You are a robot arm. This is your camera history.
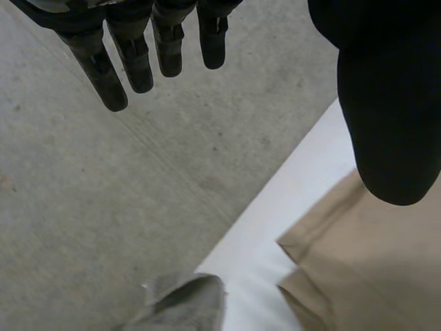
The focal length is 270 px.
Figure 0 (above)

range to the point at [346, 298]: 23.8 centimetres
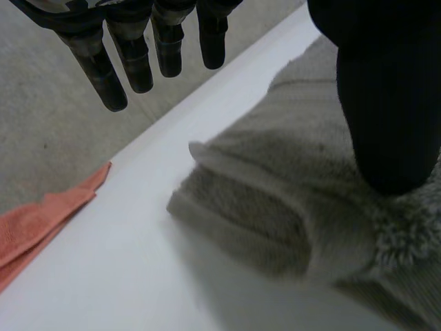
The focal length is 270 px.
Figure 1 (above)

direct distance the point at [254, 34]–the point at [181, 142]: 49.7 centimetres
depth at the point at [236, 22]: 69.0 centimetres
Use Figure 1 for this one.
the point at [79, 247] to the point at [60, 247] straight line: 5.0 centimetres
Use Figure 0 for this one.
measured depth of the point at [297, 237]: 35.2 centimetres
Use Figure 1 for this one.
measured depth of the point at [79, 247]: 28.4 centimetres
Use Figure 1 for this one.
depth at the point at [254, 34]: 72.0 centimetres
